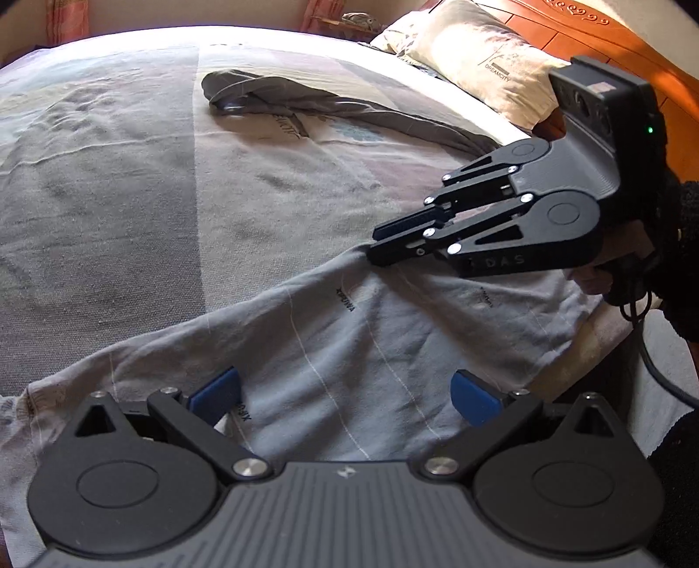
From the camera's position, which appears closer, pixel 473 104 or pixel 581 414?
pixel 581 414

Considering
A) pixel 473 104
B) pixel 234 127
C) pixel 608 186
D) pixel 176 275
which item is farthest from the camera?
pixel 473 104

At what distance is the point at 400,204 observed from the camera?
0.938 feet

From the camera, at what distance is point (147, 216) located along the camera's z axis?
18.8cm

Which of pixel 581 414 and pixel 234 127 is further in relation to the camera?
pixel 234 127

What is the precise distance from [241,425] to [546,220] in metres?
0.17

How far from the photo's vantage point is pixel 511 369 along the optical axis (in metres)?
0.20

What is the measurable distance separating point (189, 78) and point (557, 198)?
51.0cm

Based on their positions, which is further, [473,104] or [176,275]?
[473,104]

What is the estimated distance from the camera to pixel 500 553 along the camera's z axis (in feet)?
0.12

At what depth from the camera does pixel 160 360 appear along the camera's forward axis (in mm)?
135

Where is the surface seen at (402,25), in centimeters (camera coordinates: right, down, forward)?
(29.2, -139.8, 124.5)

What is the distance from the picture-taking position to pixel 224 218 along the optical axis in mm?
209

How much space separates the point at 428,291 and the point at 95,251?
0.22 metres

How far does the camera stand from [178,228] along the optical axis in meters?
0.19

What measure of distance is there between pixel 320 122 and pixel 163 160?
212 millimetres

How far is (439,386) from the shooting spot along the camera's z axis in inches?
6.97

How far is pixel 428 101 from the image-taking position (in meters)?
0.62

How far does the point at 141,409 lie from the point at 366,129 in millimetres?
416

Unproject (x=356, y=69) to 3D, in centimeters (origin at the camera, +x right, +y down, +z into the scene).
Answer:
(2.6, -55.0, 65.7)

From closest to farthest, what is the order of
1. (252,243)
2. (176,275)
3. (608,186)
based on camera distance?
(608,186)
(176,275)
(252,243)

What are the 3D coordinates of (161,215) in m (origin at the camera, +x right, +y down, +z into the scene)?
(-0.126, -0.055, 0.193)

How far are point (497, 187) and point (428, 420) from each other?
15.1 centimetres
